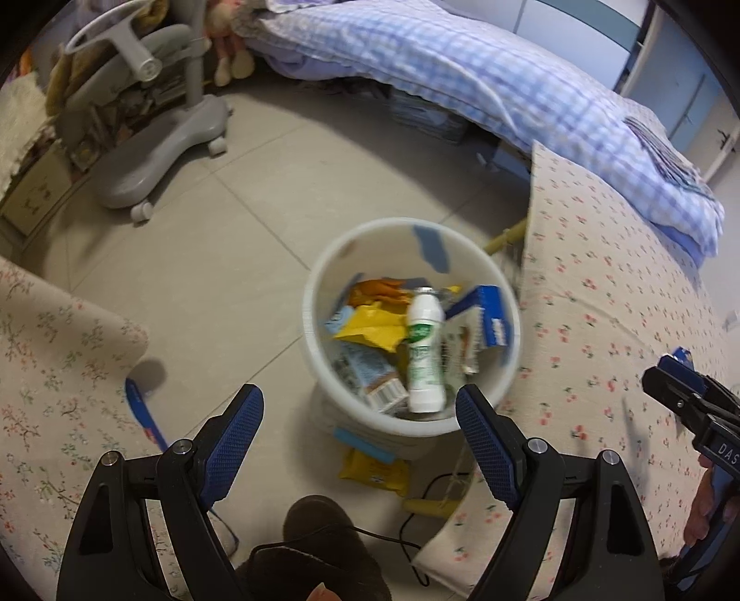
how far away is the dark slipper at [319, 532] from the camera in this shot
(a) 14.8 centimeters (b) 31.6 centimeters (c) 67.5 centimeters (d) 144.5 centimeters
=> (b) 31.6 centimeters
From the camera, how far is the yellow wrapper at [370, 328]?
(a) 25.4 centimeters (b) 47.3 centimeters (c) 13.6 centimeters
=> (a) 25.4 centimeters
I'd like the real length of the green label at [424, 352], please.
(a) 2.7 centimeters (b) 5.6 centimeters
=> (b) 5.6 centimeters
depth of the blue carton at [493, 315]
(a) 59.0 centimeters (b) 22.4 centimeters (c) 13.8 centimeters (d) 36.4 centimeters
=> (b) 22.4 centimeters
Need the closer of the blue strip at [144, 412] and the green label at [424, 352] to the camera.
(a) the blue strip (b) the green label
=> (b) the green label
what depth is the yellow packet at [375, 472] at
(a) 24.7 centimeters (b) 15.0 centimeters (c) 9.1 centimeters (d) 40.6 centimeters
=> (d) 40.6 centimeters
